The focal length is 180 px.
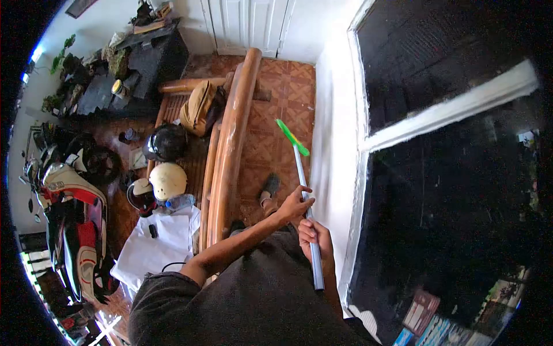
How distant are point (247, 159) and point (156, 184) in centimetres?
71.3

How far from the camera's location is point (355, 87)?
812mm

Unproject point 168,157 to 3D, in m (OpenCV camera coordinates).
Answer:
(-0.722, -0.090, 0.975)

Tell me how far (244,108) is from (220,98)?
0.28 metres

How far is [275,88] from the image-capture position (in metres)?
1.48

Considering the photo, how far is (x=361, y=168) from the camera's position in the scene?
0.75 metres

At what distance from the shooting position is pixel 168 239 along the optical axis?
1.02 meters

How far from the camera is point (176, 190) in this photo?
3.026ft

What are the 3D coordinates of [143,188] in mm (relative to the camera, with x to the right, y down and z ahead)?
(-820, 102, 823)

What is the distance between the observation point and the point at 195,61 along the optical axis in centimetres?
133.6

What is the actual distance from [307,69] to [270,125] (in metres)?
0.75

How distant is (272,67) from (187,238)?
1621mm

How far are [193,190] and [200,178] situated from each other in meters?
0.10

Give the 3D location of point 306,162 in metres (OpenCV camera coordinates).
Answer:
(0.226, -0.075, 1.513)

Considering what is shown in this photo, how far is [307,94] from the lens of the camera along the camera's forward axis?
155.8 cm

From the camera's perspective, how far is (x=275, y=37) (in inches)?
48.87

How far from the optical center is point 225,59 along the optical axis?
140.8 centimetres
